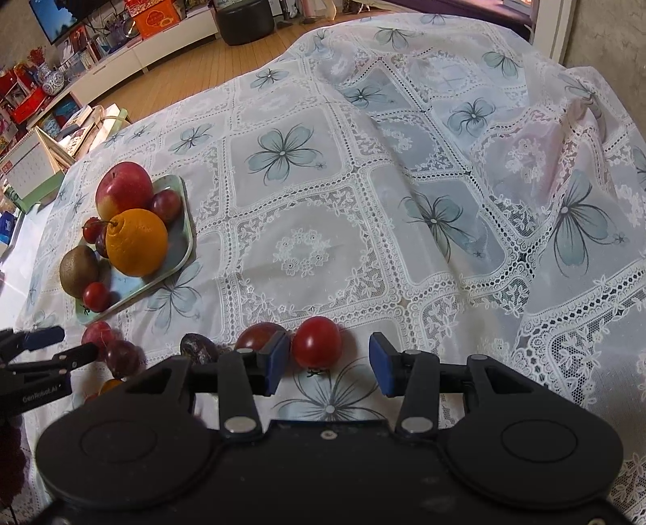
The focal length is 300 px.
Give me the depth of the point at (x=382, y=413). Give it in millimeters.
About 183 mm.
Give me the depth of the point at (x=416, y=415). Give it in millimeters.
About 60 mm.
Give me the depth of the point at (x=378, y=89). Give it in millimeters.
About 388 mm.
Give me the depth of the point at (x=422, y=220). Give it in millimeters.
About 223 mm.
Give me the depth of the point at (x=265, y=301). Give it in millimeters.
About 235 mm.
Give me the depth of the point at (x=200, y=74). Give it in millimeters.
About 1496 mm.
